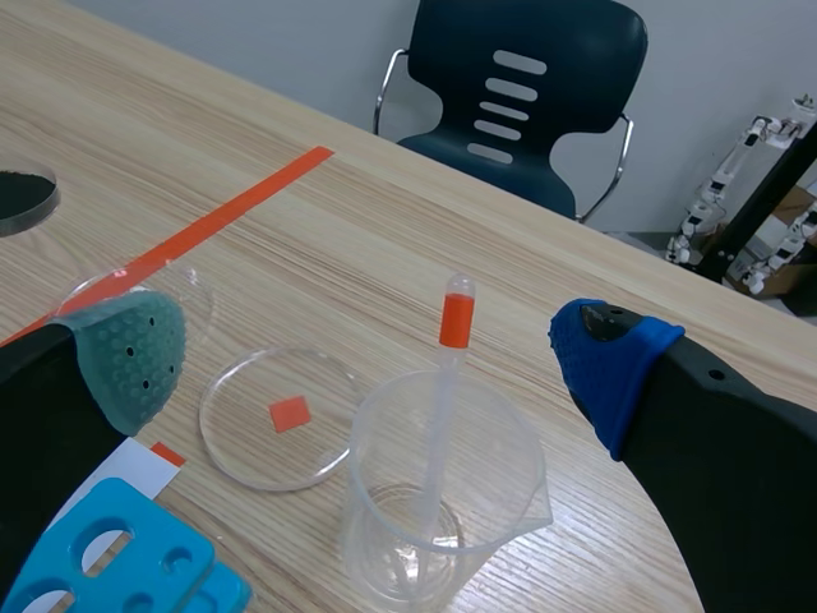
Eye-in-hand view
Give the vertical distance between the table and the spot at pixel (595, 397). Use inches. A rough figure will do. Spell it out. Seven inches
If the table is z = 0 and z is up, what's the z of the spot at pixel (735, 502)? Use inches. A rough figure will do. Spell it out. Eight inches
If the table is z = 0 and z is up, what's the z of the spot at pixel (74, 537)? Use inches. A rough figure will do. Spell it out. Three inches
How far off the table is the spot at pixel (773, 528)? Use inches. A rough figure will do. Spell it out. Eight inches
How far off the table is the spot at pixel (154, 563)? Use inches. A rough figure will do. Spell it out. Three inches
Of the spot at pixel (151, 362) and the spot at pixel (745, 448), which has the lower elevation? The spot at pixel (151, 362)
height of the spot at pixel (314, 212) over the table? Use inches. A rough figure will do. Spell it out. Zero inches
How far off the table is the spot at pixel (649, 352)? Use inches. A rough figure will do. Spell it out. Eight inches
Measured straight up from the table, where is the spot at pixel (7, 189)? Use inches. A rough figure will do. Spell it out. Zero inches
